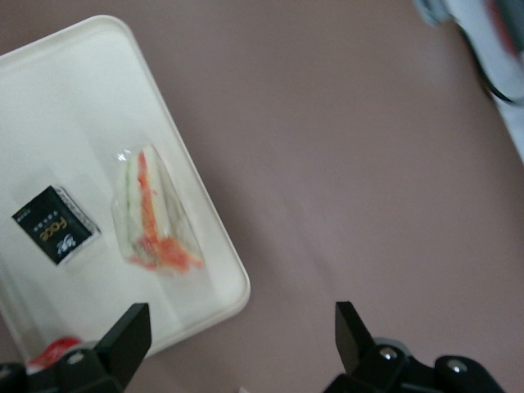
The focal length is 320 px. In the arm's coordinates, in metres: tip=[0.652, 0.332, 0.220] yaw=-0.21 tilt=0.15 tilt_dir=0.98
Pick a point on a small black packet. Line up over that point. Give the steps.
Small black packet: at (51, 219)
Going straight down, the gripper lands at: (248, 242)
Error right in the image ≈ -0.215 m
Error up in the image ≈ 0.035 m
Image right, in the arm's axes = (cos(yaw), sin(yaw)) = (cos(-0.21), sin(-0.21)) = (0.978, -0.208)
Image up, in the arm's axes = (-sin(yaw), cos(yaw)) = (0.208, 0.978)
Move = error right × image right + error up × image up = -0.215 × (0.978, -0.208) + 0.035 × (0.208, 0.978) = (-0.203, 0.079) m
New position = tip + move = (0.652, 0.332) + (-0.203, 0.079) = (0.449, 0.411) m
Length of the move = √((-0.203)² + 0.079²) = 0.218 m
Lined up before moving (within 0.02 m)? 0.218 ≥ 0.02, so no
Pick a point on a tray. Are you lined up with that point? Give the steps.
Tray: at (80, 98)
Going straight down, the gripper lands at: (248, 242)
Error right in the image ≈ -0.196 m
Error up in the image ≈ 0.175 m
Image right, in the arm's axes = (cos(yaw), sin(yaw)) = (cos(-0.21), sin(-0.21)) = (0.978, -0.208)
Image up, in the arm's axes = (-sin(yaw), cos(yaw)) = (0.208, 0.978)
Move = error right × image right + error up × image up = -0.196 × (0.978, -0.208) + 0.175 × (0.208, 0.978) = (-0.155, 0.212) m
New position = tip + move = (0.652, 0.332) + (-0.155, 0.212) = (0.497, 0.544) m
Length of the move = √((-0.155)² + 0.212²) = 0.263 m
Lined up (within 0.02 m)? 0.263 ≥ 0.02, so no
